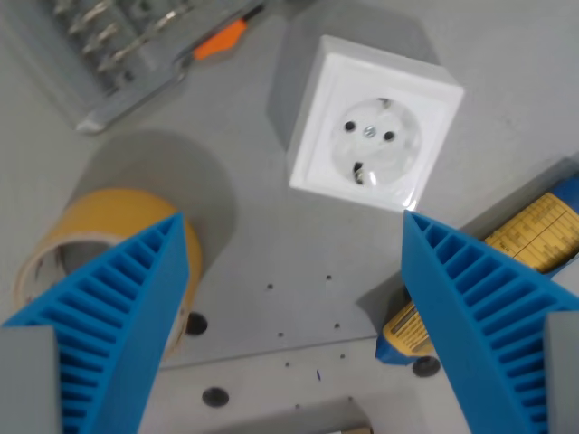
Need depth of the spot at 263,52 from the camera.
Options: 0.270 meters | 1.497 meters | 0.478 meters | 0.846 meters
0.270 meters
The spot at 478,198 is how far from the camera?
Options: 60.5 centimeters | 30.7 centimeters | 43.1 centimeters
30.7 centimeters
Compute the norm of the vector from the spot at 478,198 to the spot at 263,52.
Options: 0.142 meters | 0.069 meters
0.142 meters
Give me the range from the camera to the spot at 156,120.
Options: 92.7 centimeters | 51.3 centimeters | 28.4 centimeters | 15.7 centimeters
28.4 centimeters
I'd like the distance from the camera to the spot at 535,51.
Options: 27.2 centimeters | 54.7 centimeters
27.2 centimeters
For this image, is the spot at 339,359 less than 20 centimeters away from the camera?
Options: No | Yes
No
